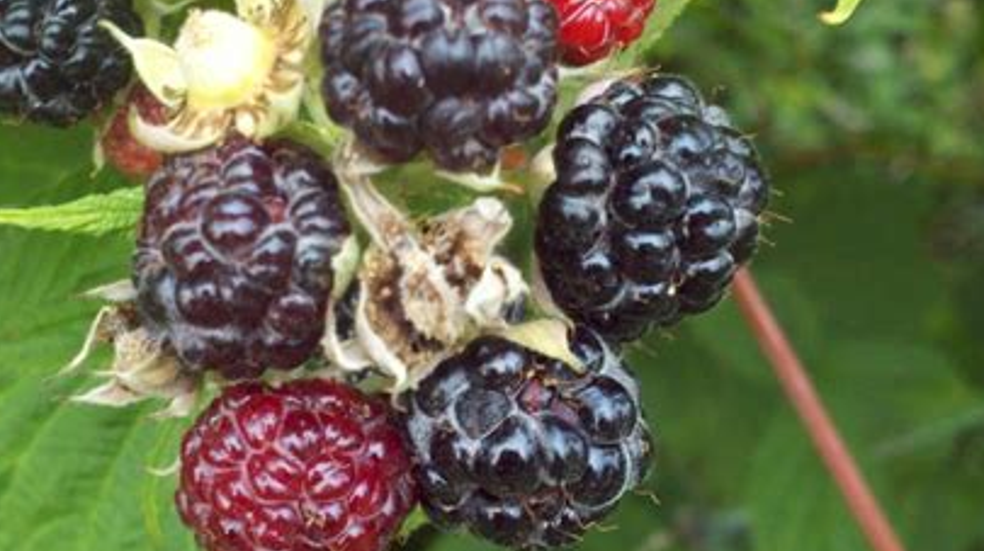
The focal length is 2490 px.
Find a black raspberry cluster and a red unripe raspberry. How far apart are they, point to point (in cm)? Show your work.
Black raspberry cluster: pixel (317, 231), depth ≈ 12.2 cm
Red unripe raspberry: pixel (295, 481), depth ≈ 12.3 cm
Offset across the image ≈ 1.2 cm
Depth offset = 12.3 - 12.2 = 0.1 cm
Straight-line distance = √(offset across the image² + depth offset²) = √(1.2² + 0.1²) = 1.2 cm
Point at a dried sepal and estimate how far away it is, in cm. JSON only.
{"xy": [421, 285], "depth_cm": 12.2}
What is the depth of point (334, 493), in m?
0.124
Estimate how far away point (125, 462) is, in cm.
15.5
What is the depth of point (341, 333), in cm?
12.5
